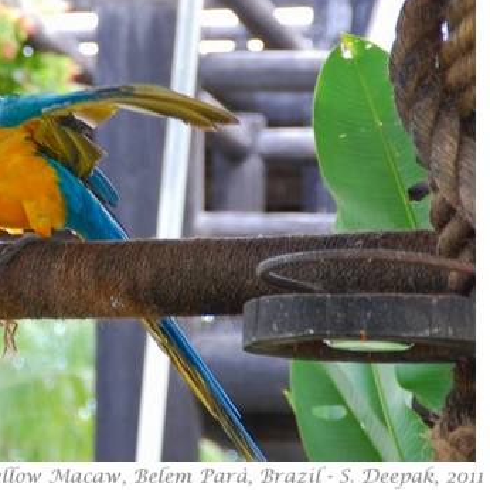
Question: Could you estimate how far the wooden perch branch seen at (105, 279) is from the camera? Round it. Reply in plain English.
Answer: That's 12ft.

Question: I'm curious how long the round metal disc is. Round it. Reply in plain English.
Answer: About 1ft.

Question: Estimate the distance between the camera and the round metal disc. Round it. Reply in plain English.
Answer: Looks like 9ft.

